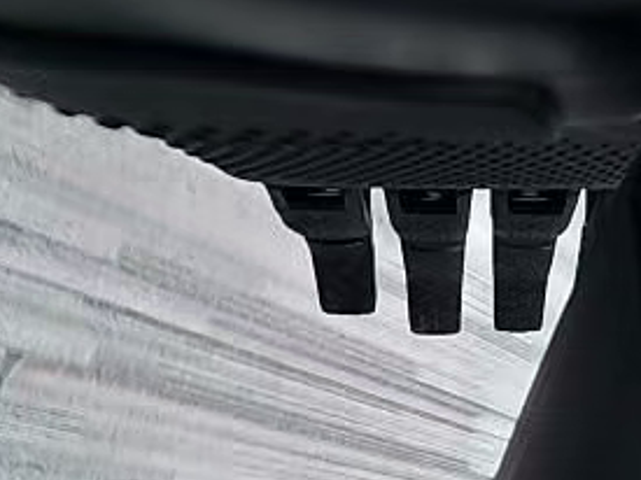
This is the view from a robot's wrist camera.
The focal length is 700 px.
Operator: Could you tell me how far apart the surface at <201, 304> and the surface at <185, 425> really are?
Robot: 120 millimeters
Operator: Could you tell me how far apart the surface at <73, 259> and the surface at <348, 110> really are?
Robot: 657 millimeters
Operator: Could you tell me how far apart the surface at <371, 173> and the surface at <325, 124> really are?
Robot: 17 millimeters
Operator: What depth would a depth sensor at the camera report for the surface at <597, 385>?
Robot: 57 millimeters
